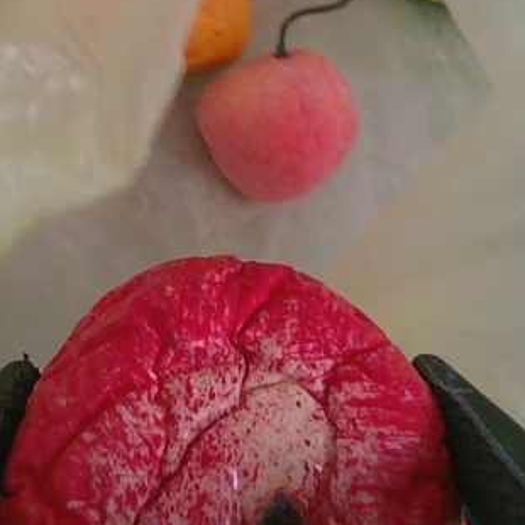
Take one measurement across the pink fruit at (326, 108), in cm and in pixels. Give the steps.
True size ≈ 3.3 cm
Edge pixels: (275, 49), (355, 141)
Apparent size = √((355 − 275)² + (141 − 49)²) = 122 px
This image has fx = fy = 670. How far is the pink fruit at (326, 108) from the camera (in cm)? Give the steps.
Distance = focal length × true size ÷ apparent size = 670 × 3.3 ÷ 122 = 18.1 cm
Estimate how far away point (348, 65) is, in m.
0.23
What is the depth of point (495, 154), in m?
0.24
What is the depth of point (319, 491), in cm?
7.3
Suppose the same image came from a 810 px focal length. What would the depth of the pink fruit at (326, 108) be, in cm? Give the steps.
Distance = focal length × true size ÷ apparent size = 810 × 3.3 ÷ 122 = 21.9 cm
